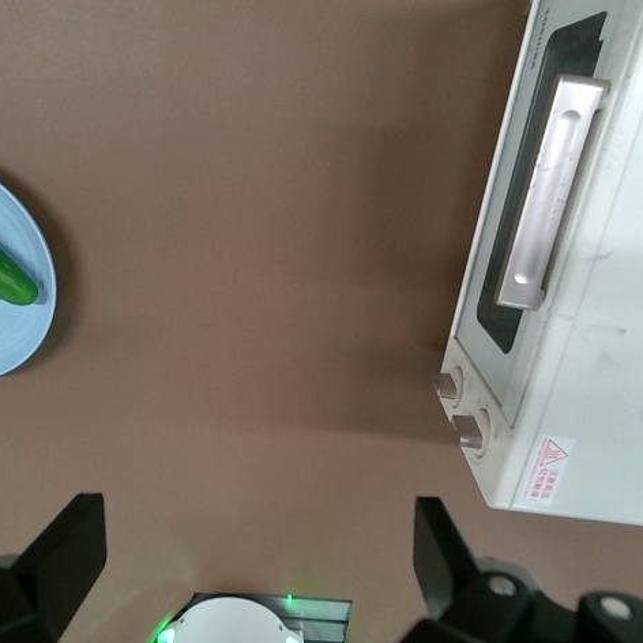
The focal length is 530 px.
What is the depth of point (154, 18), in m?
0.436
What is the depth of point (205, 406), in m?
0.566
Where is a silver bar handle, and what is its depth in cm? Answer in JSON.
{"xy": [579, 97], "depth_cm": 28.3}
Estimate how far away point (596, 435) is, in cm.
33.7
